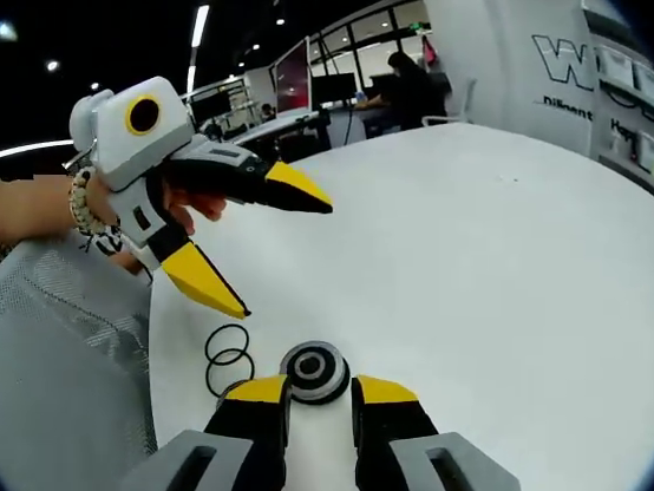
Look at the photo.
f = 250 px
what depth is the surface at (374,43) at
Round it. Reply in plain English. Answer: Seen from the camera, the surface at (374,43) lies at a depth of 275 cm.
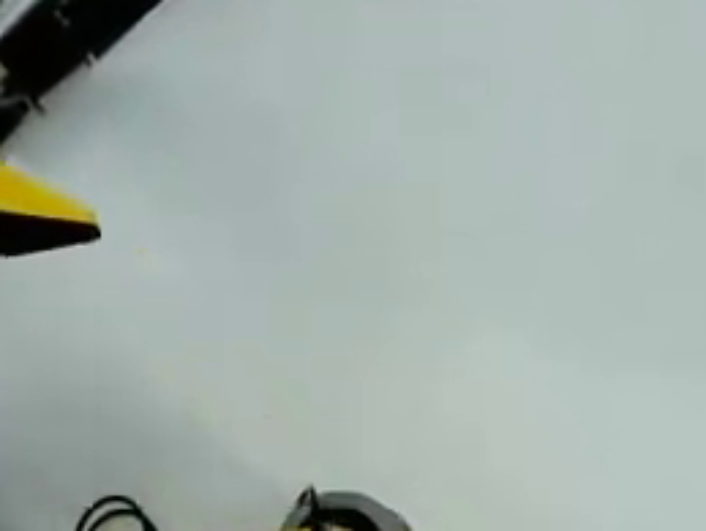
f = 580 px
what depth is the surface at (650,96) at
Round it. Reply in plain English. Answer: Seen from the camera, the surface at (650,96) lies at a depth of 22 cm.
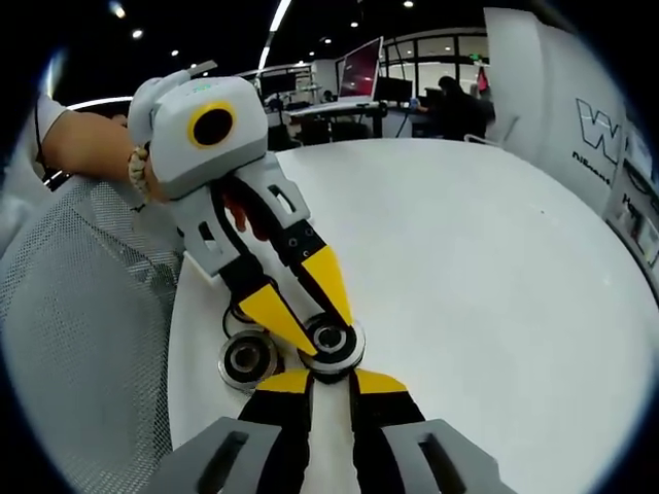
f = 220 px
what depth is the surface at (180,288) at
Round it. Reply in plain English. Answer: Seen from the camera, the surface at (180,288) lies at a depth of 18 cm.
